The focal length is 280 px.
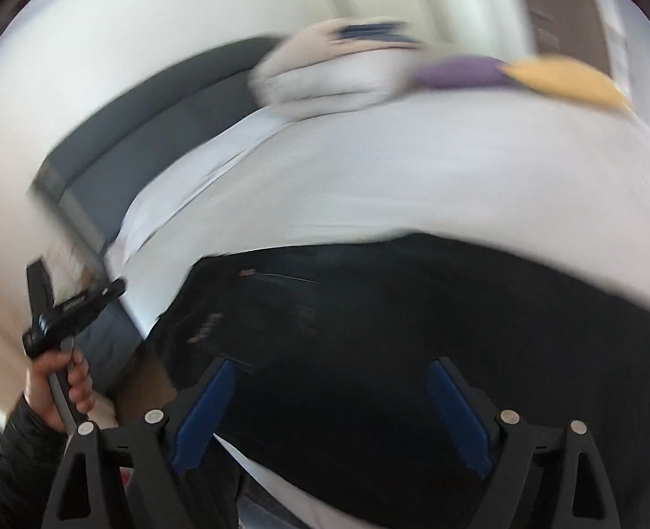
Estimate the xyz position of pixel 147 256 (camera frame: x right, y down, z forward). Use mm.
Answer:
(-591, -37, 785)

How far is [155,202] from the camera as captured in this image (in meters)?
1.052

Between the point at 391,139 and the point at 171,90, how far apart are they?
4.667 feet

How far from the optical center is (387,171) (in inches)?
20.33

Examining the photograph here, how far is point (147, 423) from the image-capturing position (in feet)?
0.206

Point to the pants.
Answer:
(419, 331)

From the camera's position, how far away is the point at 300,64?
113.5 centimetres

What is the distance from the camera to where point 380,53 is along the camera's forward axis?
1028 mm

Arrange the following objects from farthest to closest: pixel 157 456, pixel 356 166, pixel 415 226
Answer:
1. pixel 356 166
2. pixel 415 226
3. pixel 157 456

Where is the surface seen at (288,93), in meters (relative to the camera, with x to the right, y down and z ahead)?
(-0.197, -0.934, 1.290)

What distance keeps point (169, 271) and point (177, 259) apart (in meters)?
0.044

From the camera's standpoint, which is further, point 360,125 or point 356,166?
point 360,125

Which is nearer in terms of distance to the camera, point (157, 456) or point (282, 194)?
point (157, 456)

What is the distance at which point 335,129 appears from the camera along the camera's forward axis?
913mm

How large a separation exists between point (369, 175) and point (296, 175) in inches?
9.23

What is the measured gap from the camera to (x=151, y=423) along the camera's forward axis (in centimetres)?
6.3

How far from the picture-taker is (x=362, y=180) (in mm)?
523

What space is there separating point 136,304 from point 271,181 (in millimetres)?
486
